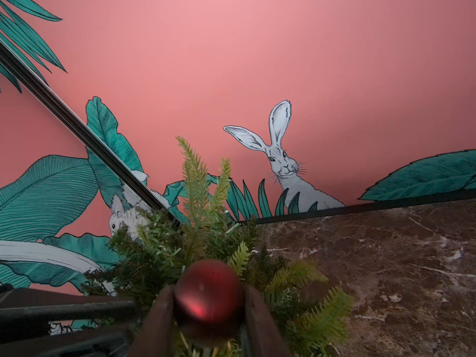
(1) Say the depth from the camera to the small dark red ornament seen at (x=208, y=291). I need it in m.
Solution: 0.078
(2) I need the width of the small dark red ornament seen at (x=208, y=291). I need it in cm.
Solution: 2.4
